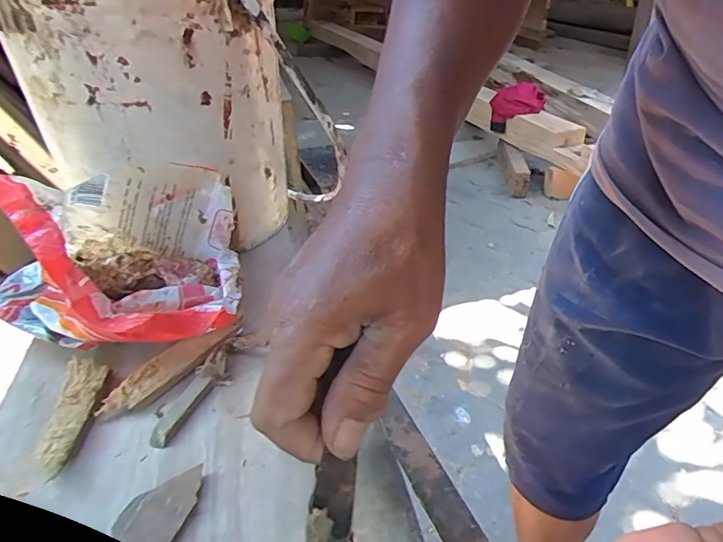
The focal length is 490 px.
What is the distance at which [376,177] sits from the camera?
22.9 cm

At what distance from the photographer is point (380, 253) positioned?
0.213 m

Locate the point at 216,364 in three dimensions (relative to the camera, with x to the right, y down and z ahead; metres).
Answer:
(-0.084, 0.055, 0.296)

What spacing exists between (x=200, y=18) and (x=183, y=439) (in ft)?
0.833

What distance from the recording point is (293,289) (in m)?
0.221

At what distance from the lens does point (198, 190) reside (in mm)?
364

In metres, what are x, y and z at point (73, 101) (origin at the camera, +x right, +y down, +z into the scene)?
(-0.188, -0.111, 0.340)

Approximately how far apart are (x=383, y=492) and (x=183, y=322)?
5.92 inches

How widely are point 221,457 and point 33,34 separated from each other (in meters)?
0.278

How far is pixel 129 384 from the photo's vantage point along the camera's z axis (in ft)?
0.944

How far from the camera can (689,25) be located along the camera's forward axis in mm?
246

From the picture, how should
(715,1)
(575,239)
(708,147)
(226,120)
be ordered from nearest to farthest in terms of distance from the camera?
(715,1) → (708,147) → (226,120) → (575,239)

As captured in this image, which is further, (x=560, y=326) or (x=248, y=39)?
(x=560, y=326)

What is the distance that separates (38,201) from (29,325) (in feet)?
0.256

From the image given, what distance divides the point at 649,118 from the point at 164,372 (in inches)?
13.84

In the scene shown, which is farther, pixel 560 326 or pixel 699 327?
pixel 560 326

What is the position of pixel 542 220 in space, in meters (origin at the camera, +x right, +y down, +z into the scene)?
(0.704, -0.197, 1.845)

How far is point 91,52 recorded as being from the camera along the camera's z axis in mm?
315

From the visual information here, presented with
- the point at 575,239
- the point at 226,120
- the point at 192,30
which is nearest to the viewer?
the point at 192,30

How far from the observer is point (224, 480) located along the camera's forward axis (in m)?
0.244

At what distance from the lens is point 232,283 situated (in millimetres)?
338

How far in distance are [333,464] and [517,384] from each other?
34.0cm

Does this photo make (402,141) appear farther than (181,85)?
No
